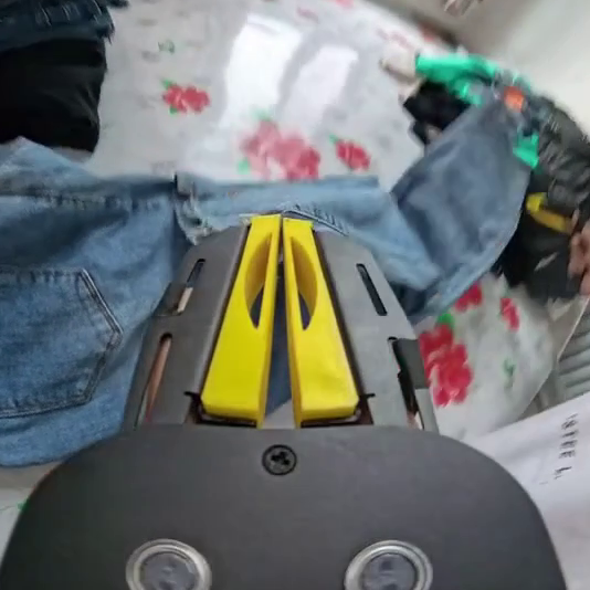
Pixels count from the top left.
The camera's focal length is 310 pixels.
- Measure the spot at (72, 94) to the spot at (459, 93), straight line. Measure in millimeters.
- approx. 880mm
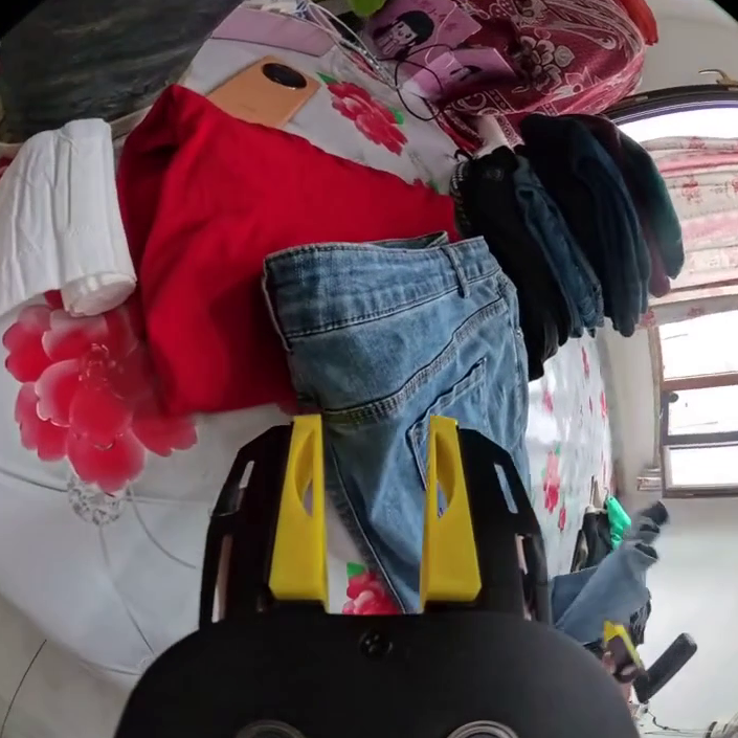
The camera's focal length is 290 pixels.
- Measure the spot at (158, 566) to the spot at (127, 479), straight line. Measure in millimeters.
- approx. 48mm
